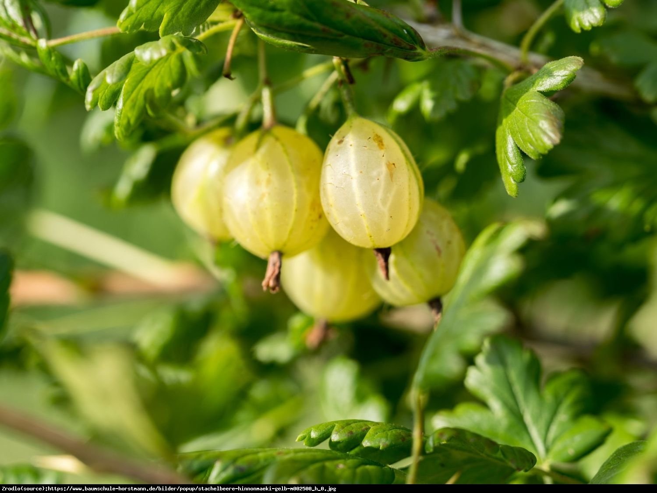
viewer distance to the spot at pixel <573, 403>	18.1 centimeters
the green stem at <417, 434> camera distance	14.6 centimeters
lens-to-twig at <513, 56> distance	17.6 centimeters
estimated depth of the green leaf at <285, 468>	14.3 centimeters
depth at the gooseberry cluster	16.5 centimeters
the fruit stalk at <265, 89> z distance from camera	17.0 centimeters
